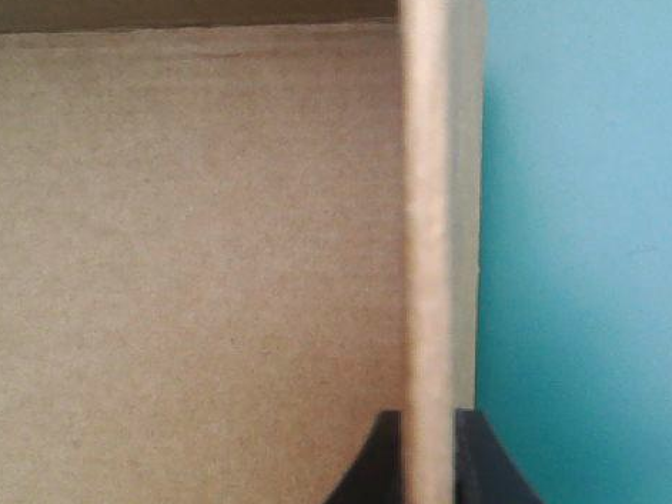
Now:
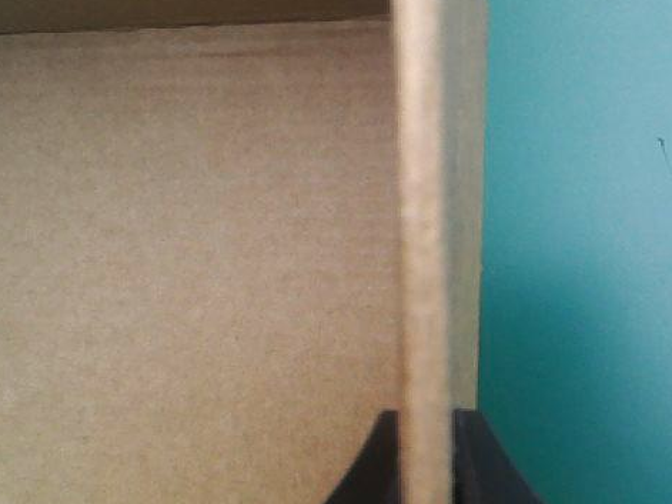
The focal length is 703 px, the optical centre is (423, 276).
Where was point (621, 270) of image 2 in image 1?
[632, 205]
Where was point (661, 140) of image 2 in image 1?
out of view
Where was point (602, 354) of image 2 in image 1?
[596, 326]
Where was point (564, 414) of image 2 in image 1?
[534, 408]
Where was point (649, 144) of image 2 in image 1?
out of view
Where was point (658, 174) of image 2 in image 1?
out of view
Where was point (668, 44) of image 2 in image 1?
out of view
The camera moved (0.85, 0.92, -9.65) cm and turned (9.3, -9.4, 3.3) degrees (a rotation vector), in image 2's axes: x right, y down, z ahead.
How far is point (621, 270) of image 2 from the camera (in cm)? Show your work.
Match in image 1: (632, 205)
Lens distortion: small
Corrected for the turn = (632, 205) rotated by (-9.3, 9.4, -3.3) degrees = (763, 303)
Shift in x = 763 − 621 = 142 px
Pixels from centre = 763 − 423 = 340 px
Depth = (focal length × move right − pixels from centre × move ahead) ÷ shift = (703 × 0.85 − 340 × (-9.65)) ÷ 142 = (597.55 − (-3281)) ÷ 142 = 3878.55 ÷ 142 = 27.3 cm
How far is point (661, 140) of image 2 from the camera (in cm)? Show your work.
Match in image 1: out of view, so can't triangulate
Estimated depth ≈ 28.1 cm
